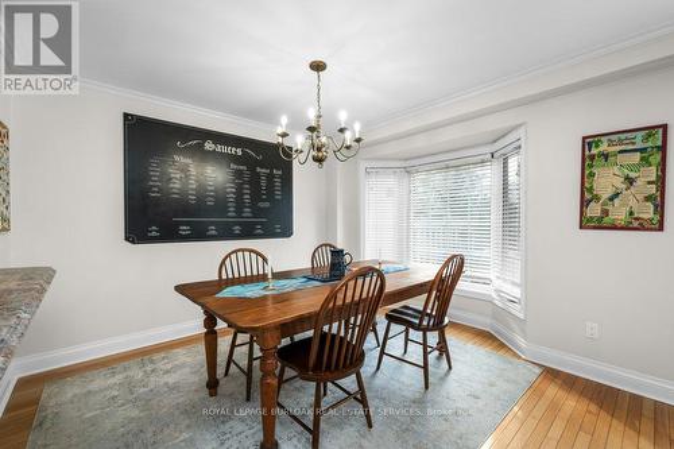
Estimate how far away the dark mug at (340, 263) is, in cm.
240.0
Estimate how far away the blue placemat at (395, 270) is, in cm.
281.2
